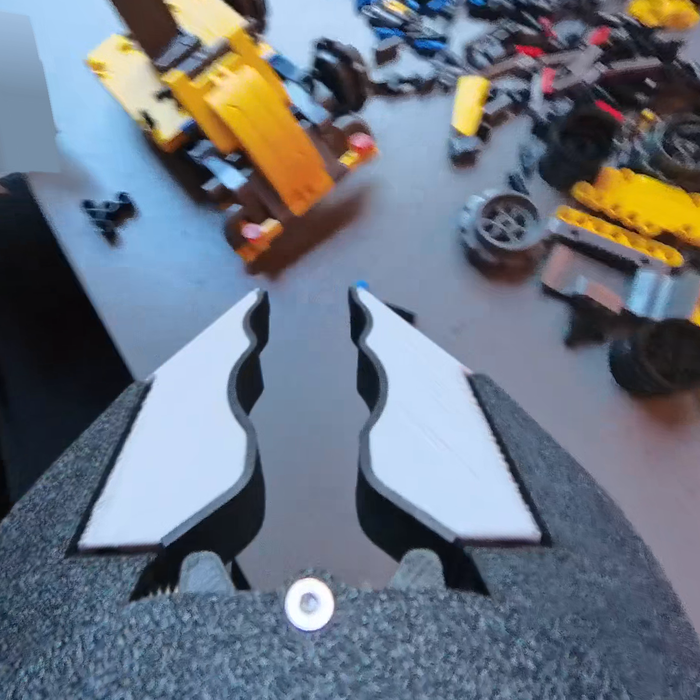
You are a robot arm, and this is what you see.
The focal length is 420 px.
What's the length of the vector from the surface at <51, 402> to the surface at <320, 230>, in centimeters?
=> Approximately 22.2 centimeters
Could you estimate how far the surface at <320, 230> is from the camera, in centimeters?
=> Approximately 20.9 centimeters
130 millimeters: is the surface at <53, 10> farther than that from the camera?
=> Yes
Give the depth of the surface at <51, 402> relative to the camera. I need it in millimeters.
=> Approximately 270 millimeters
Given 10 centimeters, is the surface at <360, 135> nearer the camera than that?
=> No
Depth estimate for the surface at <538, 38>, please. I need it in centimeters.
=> Approximately 23.8 centimeters
